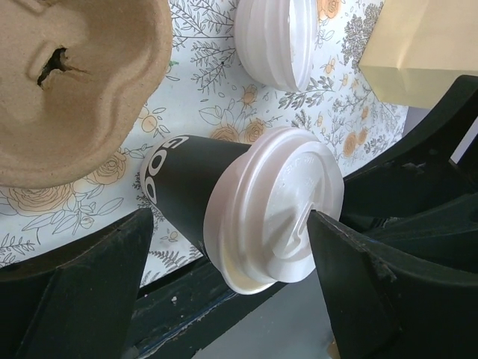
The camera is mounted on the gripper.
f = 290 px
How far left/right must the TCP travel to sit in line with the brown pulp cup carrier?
Left 6.6cm
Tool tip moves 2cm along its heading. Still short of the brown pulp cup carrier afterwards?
Yes
